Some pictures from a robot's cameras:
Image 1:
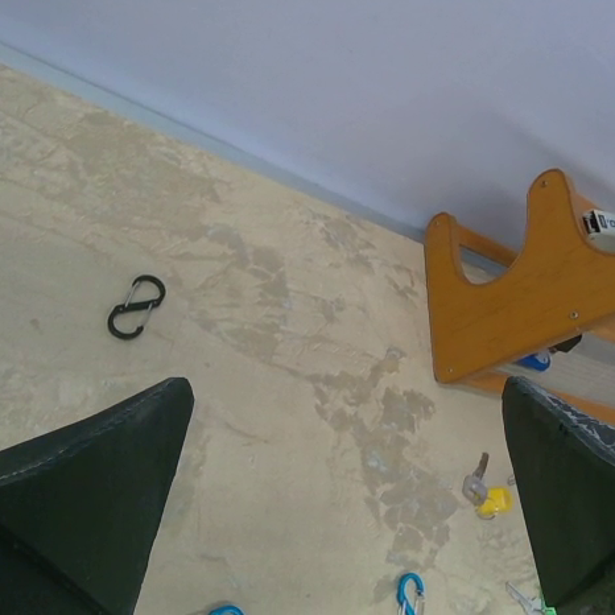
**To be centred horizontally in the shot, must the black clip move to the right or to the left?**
Right.

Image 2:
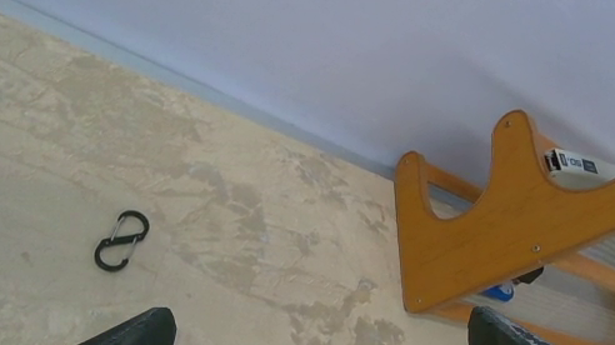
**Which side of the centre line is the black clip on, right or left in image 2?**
Left.

